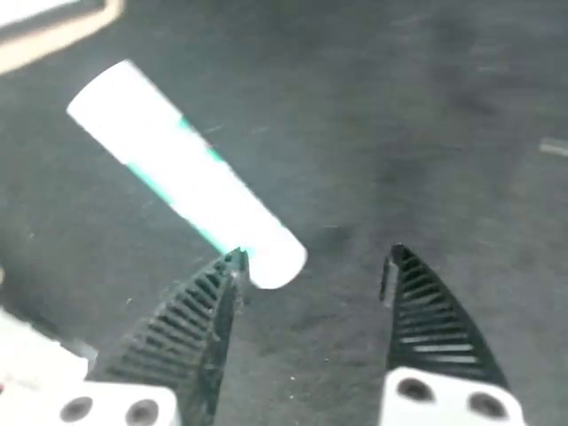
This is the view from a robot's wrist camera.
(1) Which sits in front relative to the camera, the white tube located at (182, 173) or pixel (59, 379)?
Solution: white tube located at (182, 173)
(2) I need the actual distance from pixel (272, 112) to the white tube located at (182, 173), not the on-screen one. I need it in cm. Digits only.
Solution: 3.8
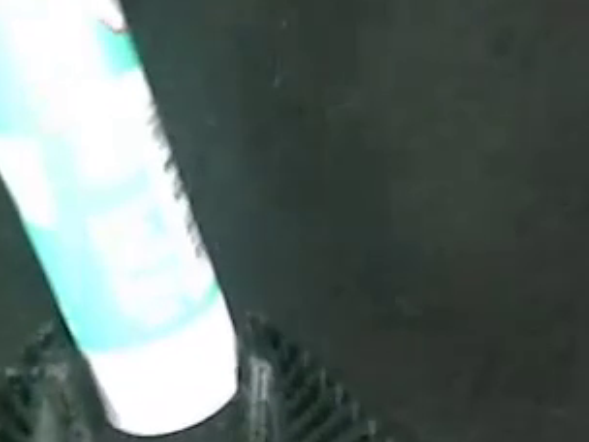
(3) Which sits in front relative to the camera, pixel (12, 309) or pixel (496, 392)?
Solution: pixel (12, 309)
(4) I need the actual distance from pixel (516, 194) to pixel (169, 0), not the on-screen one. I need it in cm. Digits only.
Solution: 9.3
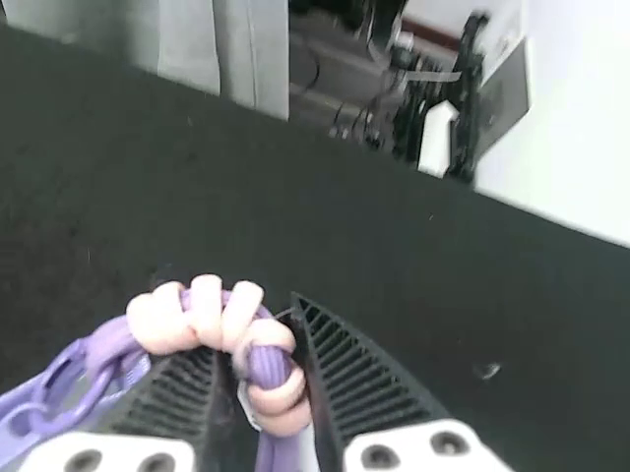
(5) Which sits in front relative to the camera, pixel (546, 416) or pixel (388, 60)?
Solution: pixel (546, 416)
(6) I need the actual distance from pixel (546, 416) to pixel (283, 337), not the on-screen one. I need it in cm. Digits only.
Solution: 32.0
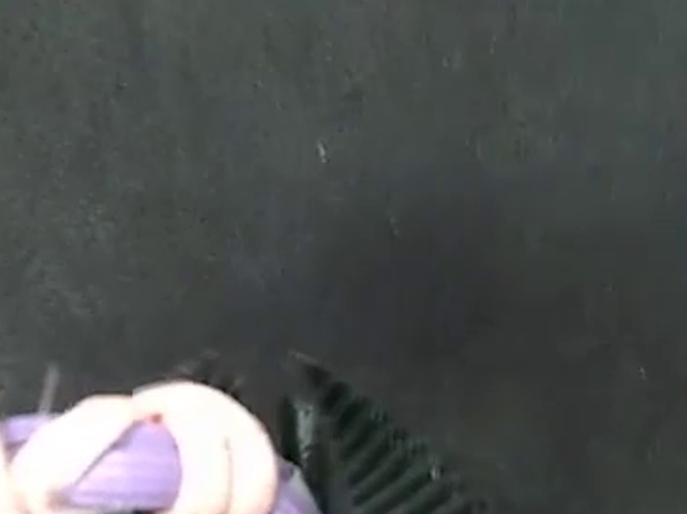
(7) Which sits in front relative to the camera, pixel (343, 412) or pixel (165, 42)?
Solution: pixel (343, 412)
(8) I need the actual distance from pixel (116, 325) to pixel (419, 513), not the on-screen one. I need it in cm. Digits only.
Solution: 7.4
